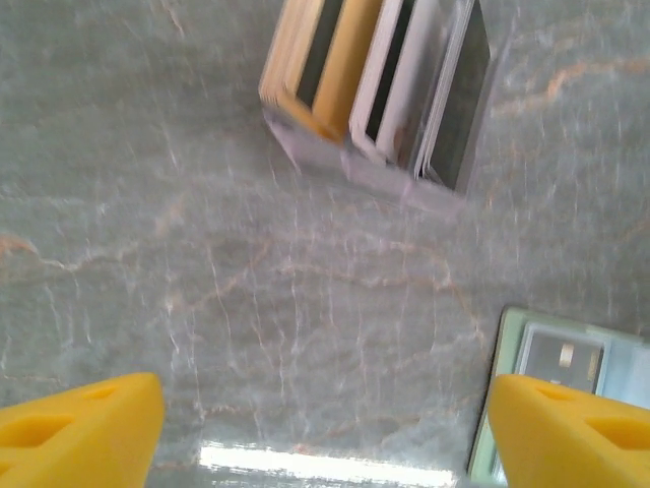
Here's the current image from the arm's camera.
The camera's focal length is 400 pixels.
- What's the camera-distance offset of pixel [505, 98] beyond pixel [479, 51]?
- approx. 4.0 centimeters
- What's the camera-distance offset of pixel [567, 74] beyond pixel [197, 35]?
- approx. 4.1 centimeters
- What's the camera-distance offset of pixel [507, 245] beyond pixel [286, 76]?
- approx. 9.6 centimeters
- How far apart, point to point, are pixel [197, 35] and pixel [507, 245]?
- approx. 21.0 centimeters
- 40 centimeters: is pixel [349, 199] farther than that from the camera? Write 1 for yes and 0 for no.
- 0
